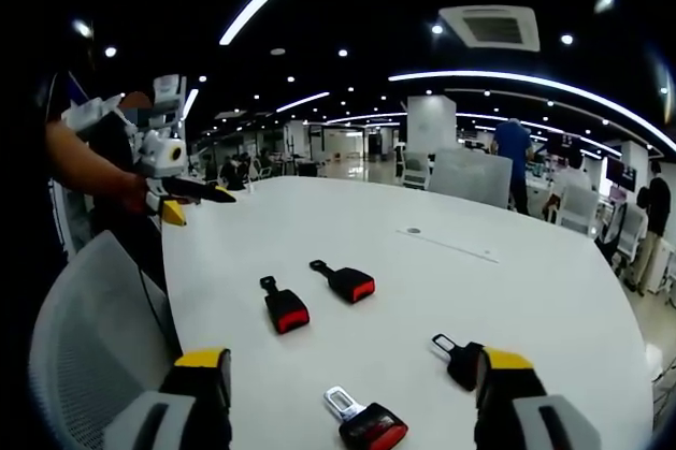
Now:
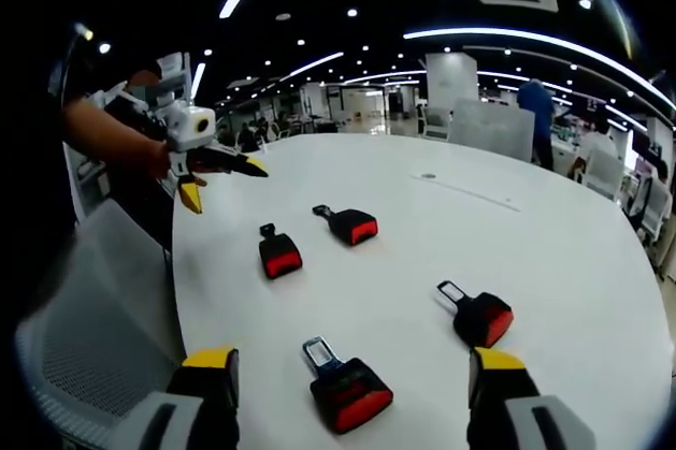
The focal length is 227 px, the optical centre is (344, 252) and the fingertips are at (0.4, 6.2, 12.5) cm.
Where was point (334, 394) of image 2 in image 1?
[361, 433]
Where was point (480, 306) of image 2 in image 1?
[469, 354]
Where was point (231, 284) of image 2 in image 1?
[240, 335]
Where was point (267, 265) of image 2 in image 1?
[277, 322]
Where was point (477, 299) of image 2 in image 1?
[466, 348]
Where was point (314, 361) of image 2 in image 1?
[336, 407]
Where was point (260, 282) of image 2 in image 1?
[271, 337]
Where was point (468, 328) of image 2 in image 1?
[460, 372]
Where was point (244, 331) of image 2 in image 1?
[262, 384]
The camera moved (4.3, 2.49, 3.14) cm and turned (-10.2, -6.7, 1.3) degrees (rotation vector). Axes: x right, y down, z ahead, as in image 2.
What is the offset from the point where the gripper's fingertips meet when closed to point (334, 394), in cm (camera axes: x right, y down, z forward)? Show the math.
Match in image 1: (361, 433)
Lens distortion: too large to triangulate
Depth by eye ≈ 13.2 cm
Right of the camera ≈ -0.7 cm
Down from the camera ≈ 9.6 cm
Offset = (right, down, depth) - fingertips = (-0.7, 9.6, 13.2) - (0.4, 6.2, 12.5) = (-1.1, 3.4, 0.7) cm
If I closed now, would that point be between the fingertips? no
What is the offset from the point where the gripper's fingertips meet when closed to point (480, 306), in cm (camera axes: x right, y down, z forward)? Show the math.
Match in image 1: (469, 354)
Lens distortion: too large to triangulate
Depth by eye ≈ 17.2 cm
Right of the camera ≈ 12.1 cm
Down from the camera ≈ 4.8 cm
Offset = (right, down, depth) - fingertips = (12.1, 4.8, 17.2) - (0.4, 6.2, 12.5) = (11.7, -1.4, 4.7) cm
If I closed now, would that point be between the fingertips? no
